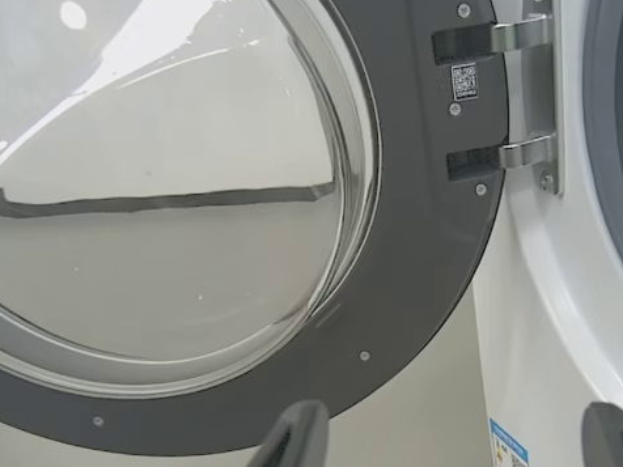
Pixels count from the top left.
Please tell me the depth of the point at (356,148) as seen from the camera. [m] 0.390 m
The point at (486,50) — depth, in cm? 38.1 cm
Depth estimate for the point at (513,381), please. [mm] 513 mm
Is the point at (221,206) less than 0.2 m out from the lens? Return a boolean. False
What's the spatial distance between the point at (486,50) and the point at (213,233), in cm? 19.3 cm
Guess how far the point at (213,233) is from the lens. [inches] 15.5 in
